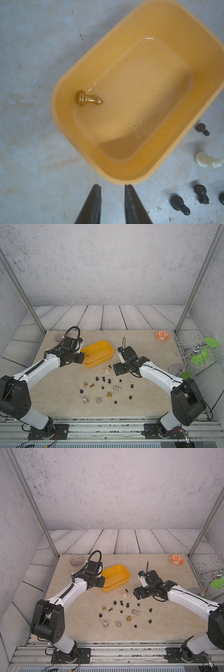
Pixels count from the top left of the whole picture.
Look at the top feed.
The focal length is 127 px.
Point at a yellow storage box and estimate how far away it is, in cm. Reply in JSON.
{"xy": [208, 55], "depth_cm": 19.8}
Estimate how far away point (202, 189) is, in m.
0.20
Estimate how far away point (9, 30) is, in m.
0.24
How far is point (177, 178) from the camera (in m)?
0.22
